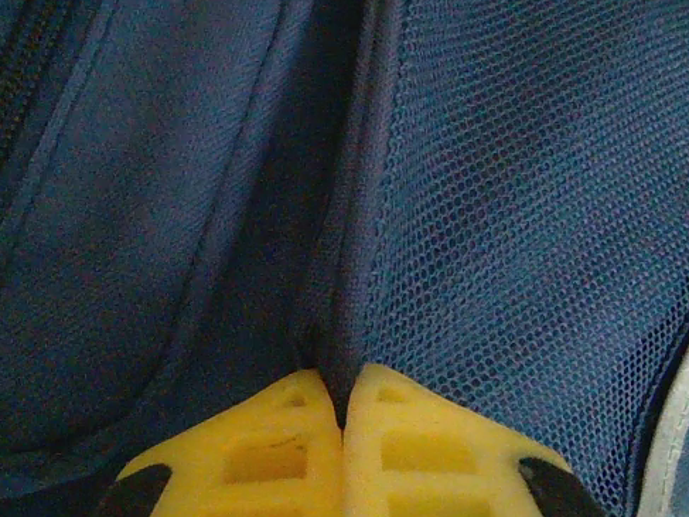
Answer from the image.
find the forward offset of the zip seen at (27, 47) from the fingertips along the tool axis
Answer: 1.6 inches
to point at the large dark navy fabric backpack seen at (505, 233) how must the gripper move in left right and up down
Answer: right 1.2 inches and up 0.8 inches
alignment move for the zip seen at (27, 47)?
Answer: left 2.5 inches and up 2.0 inches
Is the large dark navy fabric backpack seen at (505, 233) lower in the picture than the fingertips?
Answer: no
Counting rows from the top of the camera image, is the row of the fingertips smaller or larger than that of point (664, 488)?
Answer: smaller
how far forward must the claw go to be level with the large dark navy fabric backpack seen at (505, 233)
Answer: 0.9 inches
